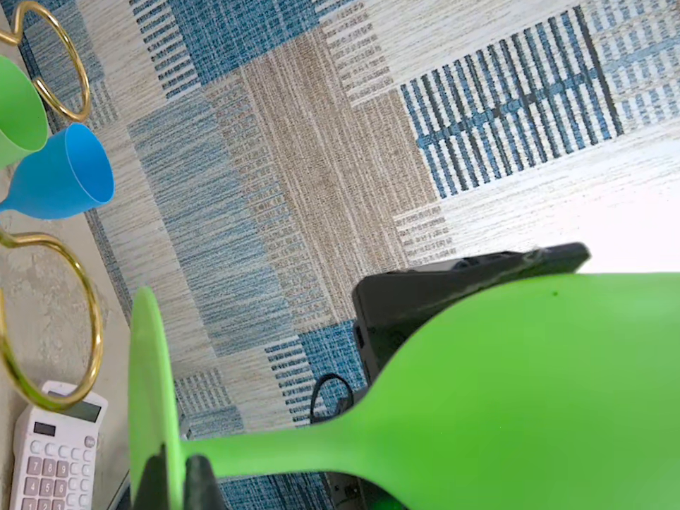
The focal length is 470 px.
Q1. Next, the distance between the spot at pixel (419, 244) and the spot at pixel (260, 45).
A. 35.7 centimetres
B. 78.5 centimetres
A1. A.

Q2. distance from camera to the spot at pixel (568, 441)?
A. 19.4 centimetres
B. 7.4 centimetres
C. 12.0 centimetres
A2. C.

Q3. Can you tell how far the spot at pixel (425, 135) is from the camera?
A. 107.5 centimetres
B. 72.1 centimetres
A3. B.

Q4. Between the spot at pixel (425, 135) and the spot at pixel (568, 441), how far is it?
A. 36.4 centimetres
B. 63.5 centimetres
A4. B.

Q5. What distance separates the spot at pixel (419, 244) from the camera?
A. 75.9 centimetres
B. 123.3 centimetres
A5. A.

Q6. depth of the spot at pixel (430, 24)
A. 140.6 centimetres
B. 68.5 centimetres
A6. B.

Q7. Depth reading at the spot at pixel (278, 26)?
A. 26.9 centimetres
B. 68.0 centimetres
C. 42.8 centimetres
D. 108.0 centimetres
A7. B.

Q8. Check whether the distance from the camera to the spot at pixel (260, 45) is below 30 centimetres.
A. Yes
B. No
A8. B.

